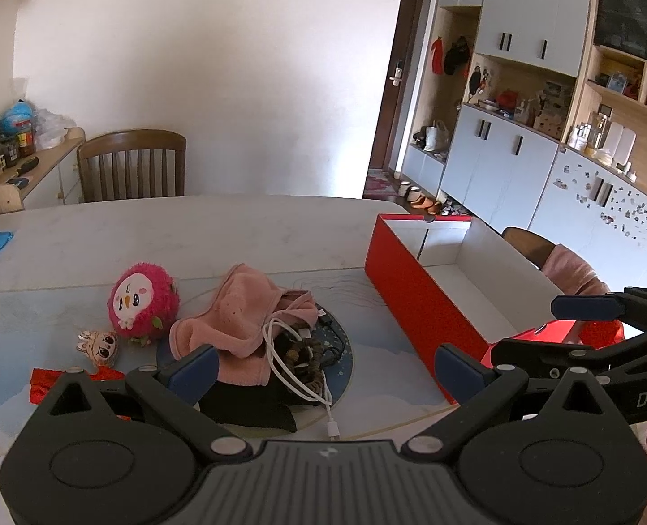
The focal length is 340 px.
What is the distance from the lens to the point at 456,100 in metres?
2.694

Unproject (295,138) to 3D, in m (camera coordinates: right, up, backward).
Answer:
(-0.121, 0.531, -1.373)

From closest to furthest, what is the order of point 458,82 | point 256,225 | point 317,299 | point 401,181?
1. point 317,299
2. point 256,225
3. point 458,82
4. point 401,181

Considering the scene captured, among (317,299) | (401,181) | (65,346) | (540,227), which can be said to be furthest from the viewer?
(401,181)

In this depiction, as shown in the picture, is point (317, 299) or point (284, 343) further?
point (317, 299)

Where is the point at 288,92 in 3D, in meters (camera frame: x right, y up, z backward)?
(-0.144, 0.692, -1.241)

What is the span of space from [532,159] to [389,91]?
168.2 centimetres

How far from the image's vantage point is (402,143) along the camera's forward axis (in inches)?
124.57

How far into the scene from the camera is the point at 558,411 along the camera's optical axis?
0.060 metres

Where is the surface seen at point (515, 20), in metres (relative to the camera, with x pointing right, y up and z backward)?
(1.354, 1.728, -1.612)

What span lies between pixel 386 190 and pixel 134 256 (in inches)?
108.50

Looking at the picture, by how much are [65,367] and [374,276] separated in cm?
46.9

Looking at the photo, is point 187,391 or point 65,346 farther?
point 65,346

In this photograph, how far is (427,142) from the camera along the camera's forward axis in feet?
9.692

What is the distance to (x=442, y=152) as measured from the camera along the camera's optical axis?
2.825m

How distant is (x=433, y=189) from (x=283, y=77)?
2.065 meters

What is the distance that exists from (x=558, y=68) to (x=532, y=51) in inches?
9.87

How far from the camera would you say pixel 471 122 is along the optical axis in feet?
7.591

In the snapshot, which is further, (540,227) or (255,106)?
(540,227)

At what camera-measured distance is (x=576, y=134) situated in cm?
153.0

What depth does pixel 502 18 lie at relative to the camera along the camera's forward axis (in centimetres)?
171.4

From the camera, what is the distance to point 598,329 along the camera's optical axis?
20.90 inches

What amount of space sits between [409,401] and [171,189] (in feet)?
3.960
